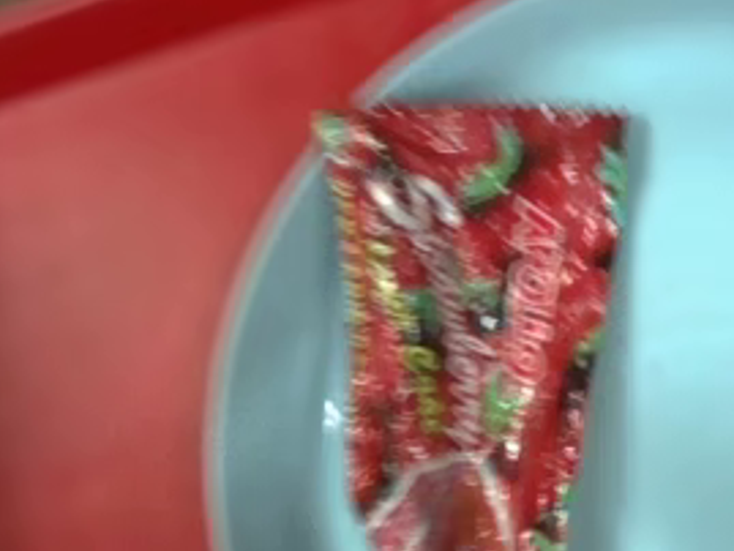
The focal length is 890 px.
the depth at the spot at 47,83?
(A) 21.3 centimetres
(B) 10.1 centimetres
A
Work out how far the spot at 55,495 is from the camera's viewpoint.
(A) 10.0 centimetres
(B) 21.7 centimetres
B
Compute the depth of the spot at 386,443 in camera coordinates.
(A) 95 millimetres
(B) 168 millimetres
B
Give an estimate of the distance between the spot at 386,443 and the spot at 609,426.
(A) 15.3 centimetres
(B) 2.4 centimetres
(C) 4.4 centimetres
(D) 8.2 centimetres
C
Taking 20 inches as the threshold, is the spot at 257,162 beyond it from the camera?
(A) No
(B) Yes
A
